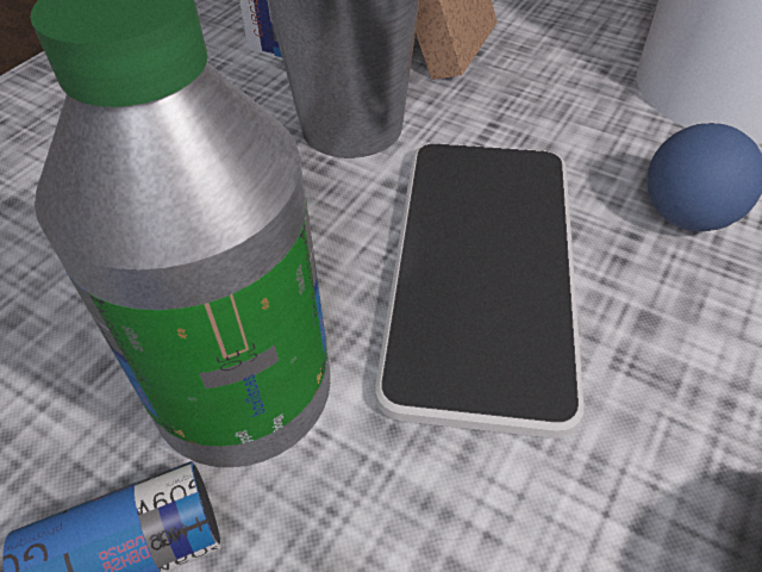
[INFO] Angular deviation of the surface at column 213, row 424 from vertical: 0°
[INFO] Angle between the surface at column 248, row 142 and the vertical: 34°
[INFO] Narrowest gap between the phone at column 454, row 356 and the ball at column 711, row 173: 0.031 m
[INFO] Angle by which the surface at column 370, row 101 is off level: 84°
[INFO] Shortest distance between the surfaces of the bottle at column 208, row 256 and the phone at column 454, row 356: 0.016 m
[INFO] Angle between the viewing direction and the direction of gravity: 40°
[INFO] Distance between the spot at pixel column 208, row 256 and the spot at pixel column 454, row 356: 0.110 m
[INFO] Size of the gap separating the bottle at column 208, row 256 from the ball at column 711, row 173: 0.144 m
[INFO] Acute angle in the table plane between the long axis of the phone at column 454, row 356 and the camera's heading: 9°
